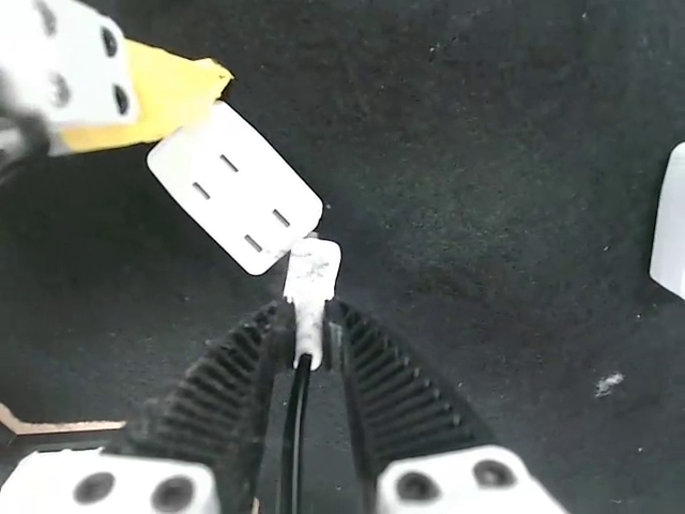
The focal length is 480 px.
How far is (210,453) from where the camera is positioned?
0.082 m

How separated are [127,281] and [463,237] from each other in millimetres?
119

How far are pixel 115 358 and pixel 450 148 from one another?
0.145 m

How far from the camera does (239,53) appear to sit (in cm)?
14.6

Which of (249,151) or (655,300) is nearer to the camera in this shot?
(249,151)

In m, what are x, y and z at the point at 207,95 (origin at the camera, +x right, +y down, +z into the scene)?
(-0.035, -0.042, 0.133)

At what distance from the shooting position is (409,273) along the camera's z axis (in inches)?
6.82

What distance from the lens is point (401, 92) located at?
15.0 centimetres

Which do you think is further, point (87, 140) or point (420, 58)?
point (420, 58)

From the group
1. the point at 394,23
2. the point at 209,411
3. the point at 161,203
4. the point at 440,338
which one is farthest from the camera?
the point at 440,338

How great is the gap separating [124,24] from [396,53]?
80 mm

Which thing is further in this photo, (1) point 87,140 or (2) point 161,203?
(2) point 161,203

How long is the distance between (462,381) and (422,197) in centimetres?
7.8

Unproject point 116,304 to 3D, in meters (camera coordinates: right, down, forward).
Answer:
(-0.080, 0.020, 0.177)

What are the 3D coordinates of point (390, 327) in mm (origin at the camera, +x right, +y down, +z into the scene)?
(20, 28, 181)

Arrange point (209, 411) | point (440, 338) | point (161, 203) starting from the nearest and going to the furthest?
point (209, 411)
point (161, 203)
point (440, 338)

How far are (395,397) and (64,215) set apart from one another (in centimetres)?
13.0

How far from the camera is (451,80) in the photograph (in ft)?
0.487

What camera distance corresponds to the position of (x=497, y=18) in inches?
5.60

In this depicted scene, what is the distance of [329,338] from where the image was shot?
0.125m

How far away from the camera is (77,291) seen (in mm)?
175

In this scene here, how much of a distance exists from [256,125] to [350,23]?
0.136 feet

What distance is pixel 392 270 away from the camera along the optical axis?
17.2 cm
